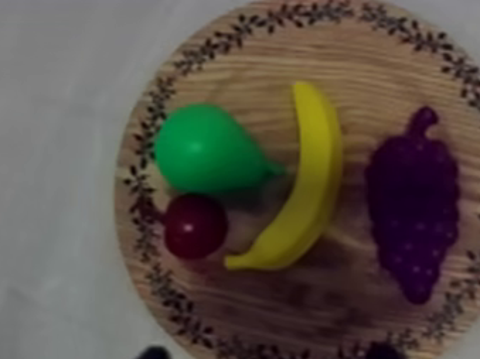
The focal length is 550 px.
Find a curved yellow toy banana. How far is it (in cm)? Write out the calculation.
Pixel: (288, 236)
Edges: (266, 268), (330, 104)
Size in pixels = sqrt((330 - 266)^2 + (268 - 104)^2) = 176 px
Real size: about 12.5 cm
Depth = focal length * real size / size in pixels = 550 * 12.5 / 176 = 39.1 cm
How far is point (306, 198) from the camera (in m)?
0.37
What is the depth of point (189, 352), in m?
0.40
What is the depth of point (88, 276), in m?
0.42
